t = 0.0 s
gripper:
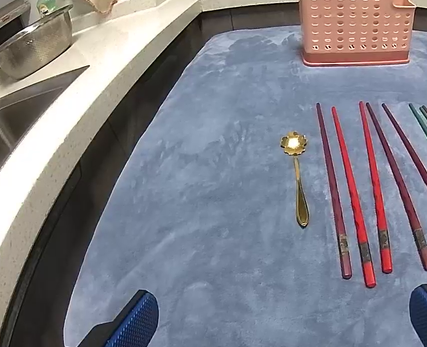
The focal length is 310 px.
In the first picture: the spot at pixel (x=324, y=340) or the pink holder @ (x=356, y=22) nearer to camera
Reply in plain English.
The spot at pixel (x=324, y=340) sits closer.
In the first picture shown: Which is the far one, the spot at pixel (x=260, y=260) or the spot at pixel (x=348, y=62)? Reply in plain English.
the spot at pixel (x=348, y=62)
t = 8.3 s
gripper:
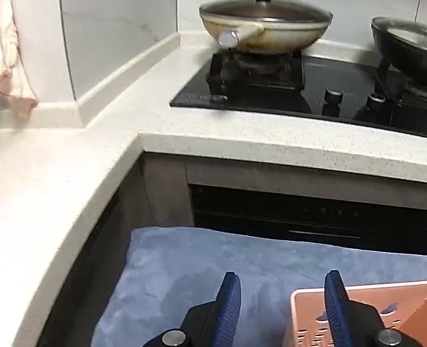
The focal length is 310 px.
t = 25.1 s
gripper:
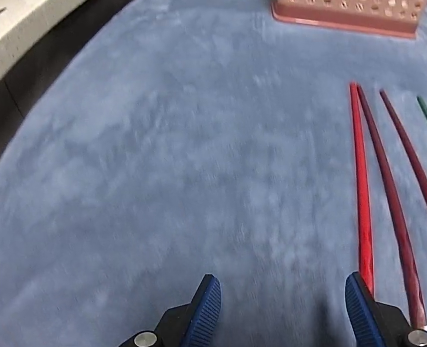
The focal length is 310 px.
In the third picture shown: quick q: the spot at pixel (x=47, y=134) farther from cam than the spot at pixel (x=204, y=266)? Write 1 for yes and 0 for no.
1
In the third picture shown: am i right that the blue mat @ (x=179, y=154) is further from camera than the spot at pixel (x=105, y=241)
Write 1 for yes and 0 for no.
1
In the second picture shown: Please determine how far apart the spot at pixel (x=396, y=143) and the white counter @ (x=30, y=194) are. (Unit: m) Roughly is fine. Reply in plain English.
I'd say 0.65 meters.
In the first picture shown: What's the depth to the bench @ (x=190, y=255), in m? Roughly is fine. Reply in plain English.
Roughly 0.28 meters.
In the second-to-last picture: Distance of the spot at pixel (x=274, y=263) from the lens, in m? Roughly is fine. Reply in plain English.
Looks like 0.38 meters.
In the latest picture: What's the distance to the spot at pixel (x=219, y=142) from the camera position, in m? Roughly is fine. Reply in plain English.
That's 0.21 meters.
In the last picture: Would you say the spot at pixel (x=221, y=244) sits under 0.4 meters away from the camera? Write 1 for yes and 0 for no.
1
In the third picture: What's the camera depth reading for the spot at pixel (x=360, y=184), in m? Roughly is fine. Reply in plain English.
I'd say 0.18 meters.
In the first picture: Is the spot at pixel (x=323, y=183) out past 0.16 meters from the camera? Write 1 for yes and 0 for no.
1
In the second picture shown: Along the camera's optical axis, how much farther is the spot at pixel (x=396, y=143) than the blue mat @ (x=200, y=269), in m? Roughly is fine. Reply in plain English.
0.12 meters behind.
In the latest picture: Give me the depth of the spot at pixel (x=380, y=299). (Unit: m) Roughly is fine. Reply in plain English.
Around 0.14 meters.
